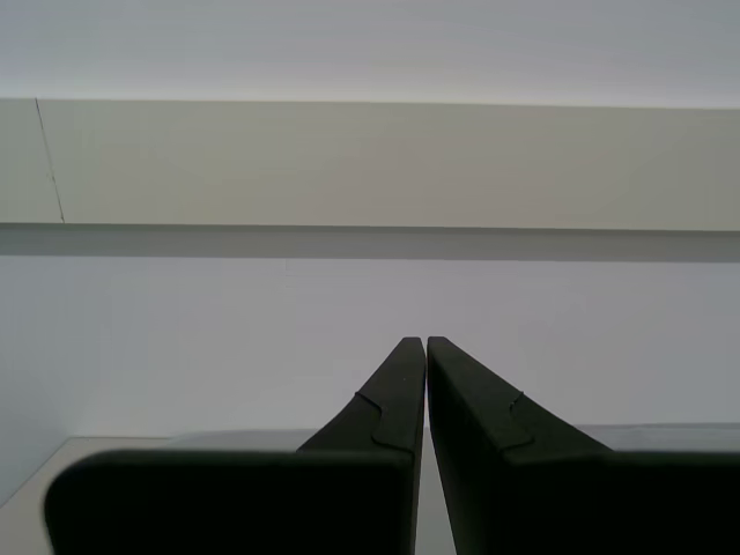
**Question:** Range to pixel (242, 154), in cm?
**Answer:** 47.7 cm

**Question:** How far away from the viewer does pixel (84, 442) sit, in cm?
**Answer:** 62.7 cm

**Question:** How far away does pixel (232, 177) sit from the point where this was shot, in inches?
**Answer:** 19.1 in

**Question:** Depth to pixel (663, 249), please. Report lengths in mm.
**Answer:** 566 mm

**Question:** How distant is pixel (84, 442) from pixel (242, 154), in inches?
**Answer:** 18.5 in

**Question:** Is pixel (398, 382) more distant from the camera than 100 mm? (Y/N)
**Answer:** N

